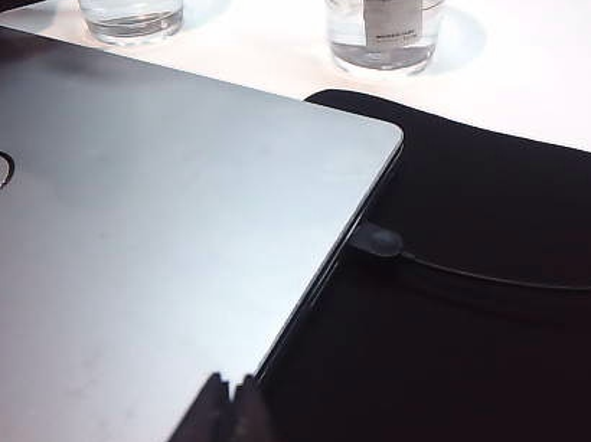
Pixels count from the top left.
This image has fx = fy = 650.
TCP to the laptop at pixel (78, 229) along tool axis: 13.8 cm.
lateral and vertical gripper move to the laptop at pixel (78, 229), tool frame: 7.9 cm to the left and 7.9 cm down.
